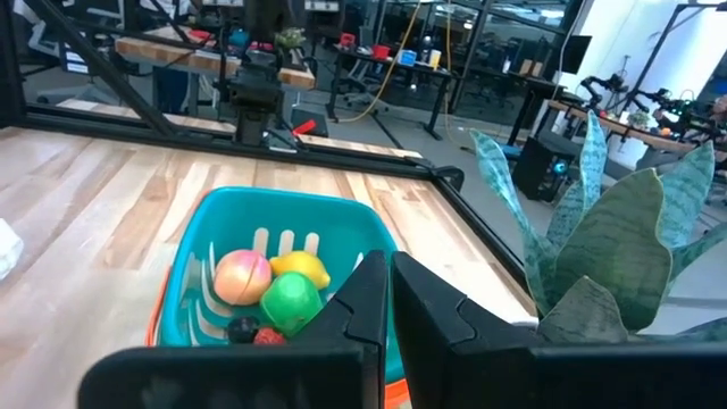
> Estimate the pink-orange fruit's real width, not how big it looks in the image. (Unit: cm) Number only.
6.0
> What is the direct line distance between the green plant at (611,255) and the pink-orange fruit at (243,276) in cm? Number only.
34.1
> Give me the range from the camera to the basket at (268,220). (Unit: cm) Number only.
45.8
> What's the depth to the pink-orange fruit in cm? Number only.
41.0
